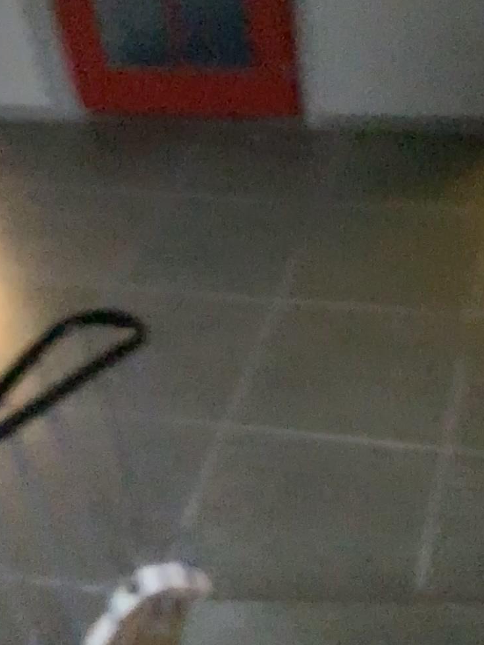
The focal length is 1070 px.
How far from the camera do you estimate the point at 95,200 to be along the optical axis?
4788 mm

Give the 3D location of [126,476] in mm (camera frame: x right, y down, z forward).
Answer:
(-364, 486, 3406)

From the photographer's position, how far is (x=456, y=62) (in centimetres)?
463

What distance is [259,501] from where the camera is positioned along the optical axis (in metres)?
3.26

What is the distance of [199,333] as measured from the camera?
393 cm

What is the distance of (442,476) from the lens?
323 cm

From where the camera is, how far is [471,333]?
3.71m

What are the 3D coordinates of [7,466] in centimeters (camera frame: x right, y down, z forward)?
(-74, 46, 347)

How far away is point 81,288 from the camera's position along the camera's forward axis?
4251 millimetres

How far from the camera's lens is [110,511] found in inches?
130

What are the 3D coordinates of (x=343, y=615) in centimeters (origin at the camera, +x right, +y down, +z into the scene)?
(26, 74, 272)

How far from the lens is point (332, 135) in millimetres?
4899
